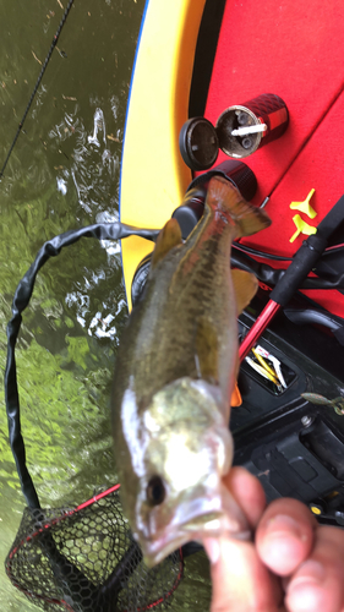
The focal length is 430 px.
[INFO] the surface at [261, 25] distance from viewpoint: 23.6 in
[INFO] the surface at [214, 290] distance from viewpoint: 13.3 in
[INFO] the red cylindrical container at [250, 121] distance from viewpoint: 21.8 in
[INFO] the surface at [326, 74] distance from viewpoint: 22.0 in
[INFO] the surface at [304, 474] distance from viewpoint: 25.5 in
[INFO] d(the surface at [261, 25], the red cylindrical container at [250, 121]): 6.3 in
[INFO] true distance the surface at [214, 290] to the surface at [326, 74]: 15.7 in
